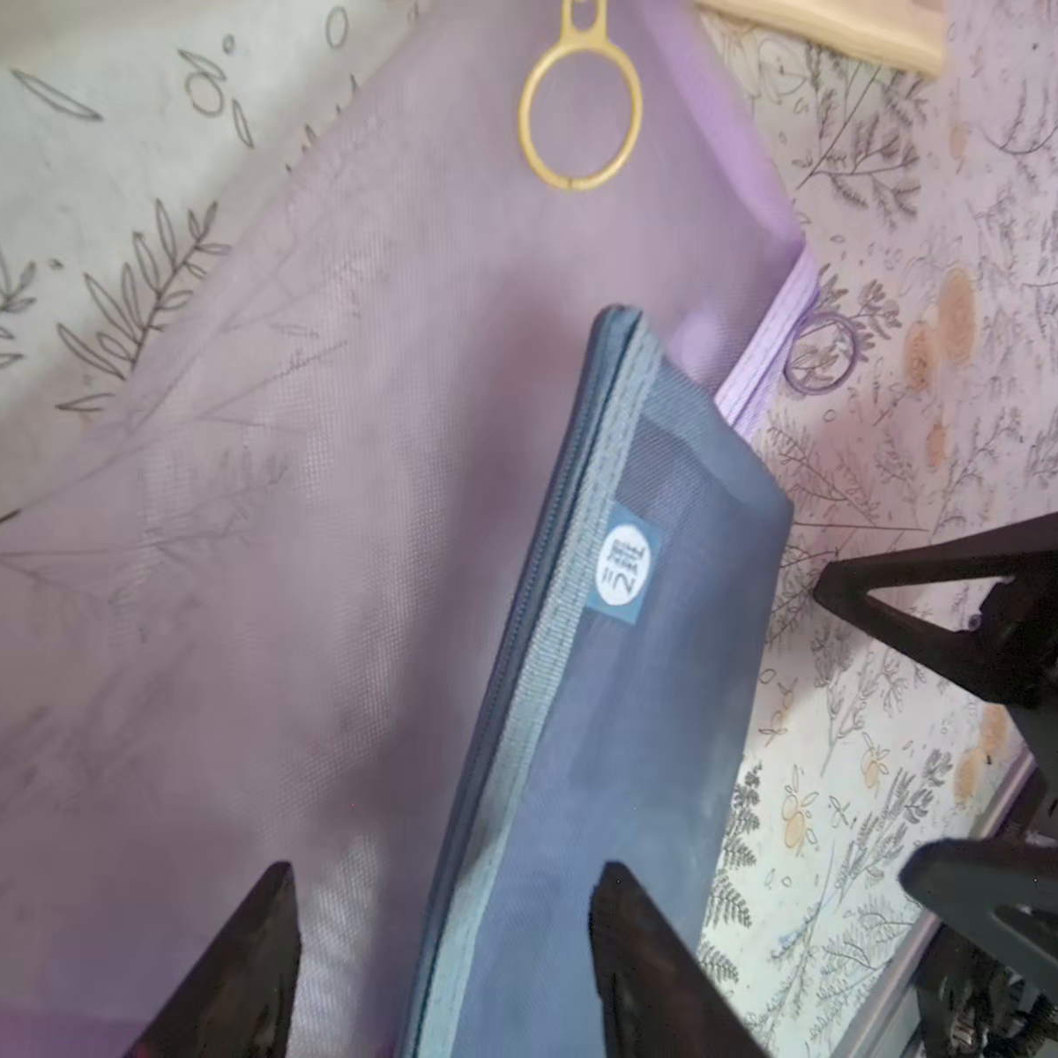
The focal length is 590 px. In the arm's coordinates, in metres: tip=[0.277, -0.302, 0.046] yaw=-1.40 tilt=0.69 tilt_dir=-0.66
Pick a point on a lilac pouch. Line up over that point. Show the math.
Lilac pouch: pixel (189, 696)
Spot straight below the gripper: (371, 802)
Offset right in the image ≈ -0.035 m
Offset up in the image ≈ 0.026 m
Image right, in the arm's axes = (cos(yaw), sin(yaw)) = (cos(-1.40), sin(-1.40)) = (0.170, -0.985)
Image up, in the arm's axes = (-sin(yaw), cos(yaw)) = (0.985, 0.170)
Move = offset right × image right + offset up × image up = -0.035 × (0.170, -0.985) + 0.026 × (0.985, 0.170) = (0.020, 0.039) m
New position = tip + move = (0.277, -0.302) + (0.020, 0.039) = (0.297, -0.263) m
Distance to move = √(0.020² + 0.039²) = 0.044 m
Lined up before moving (within 0.02 m)? 0.044 ≥ 0.02, so no
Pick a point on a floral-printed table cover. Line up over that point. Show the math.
Floral-printed table cover: pixel (26, 207)
Spot straight below the gripper: (371, 802)
Offset right in the image ≈ -0.057 m
Offset up in the image ≈ 0.099 m
Image right, in the arm's axes = (cos(yaw), sin(yaw)) = (cos(-1.40), sin(-1.40)) = (0.170, -0.985)
Image up, in the arm's axes = (-sin(yaw), cos(yaw)) = (0.985, 0.170)
Move = offset right × image right + offset up × image up = -0.057 × (0.170, -0.985) + 0.099 × (0.985, 0.170) = (0.088, 0.073) m
New position = tip + move = (0.277, -0.302) + (0.088, 0.073) = (0.365, -0.229) m
Distance to move = √(0.088² + 0.073²) = 0.114 m
Lined up before moving (within 0.02 m)? 0.114 ≥ 0.02, so no
